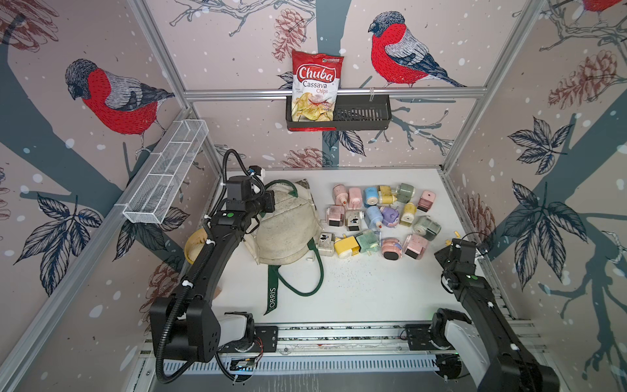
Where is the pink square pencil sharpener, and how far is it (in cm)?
(426, 200), 103.1 cm
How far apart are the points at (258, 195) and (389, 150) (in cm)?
76.7
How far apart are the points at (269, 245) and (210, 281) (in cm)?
51.3
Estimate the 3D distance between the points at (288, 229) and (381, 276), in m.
0.41
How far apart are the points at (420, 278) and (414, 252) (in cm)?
10.5
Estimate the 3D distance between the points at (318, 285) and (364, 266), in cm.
19.1
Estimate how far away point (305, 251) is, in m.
0.93
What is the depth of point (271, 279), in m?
0.87
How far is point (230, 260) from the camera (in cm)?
93.2
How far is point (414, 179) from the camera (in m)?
1.20
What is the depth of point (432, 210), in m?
1.04
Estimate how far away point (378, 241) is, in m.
0.93
